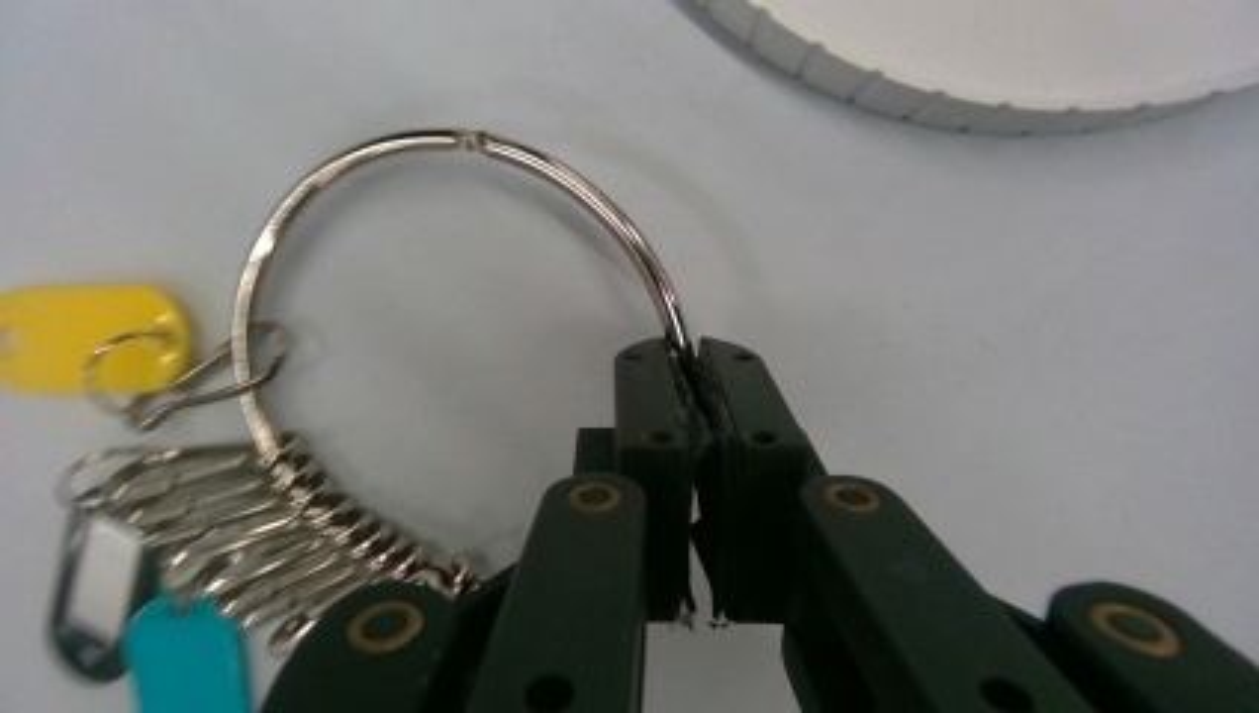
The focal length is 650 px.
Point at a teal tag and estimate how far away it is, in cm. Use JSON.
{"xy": [185, 658], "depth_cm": 13.6}
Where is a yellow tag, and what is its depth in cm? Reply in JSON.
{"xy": [66, 334], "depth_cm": 12.9}
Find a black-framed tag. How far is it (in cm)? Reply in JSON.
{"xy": [93, 583], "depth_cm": 14.0}
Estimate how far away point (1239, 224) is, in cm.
11.1
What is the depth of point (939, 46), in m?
0.099
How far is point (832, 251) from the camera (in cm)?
11.8
